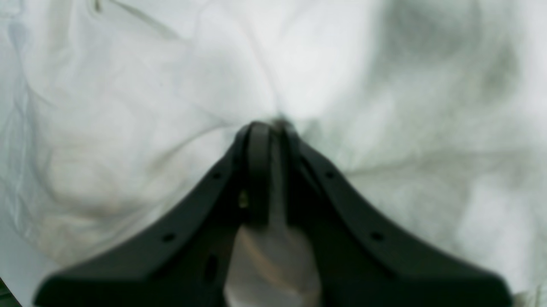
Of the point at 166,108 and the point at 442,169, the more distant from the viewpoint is the point at 166,108.
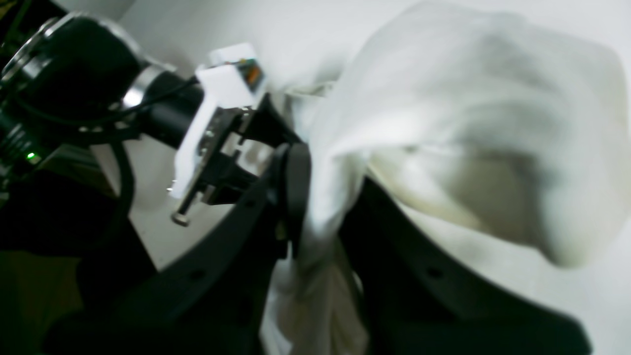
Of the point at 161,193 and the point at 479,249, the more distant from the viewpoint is the point at 161,193.
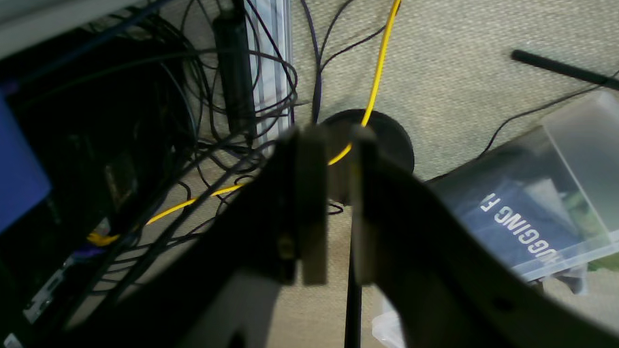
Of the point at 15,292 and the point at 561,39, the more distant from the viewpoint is the point at 561,39.
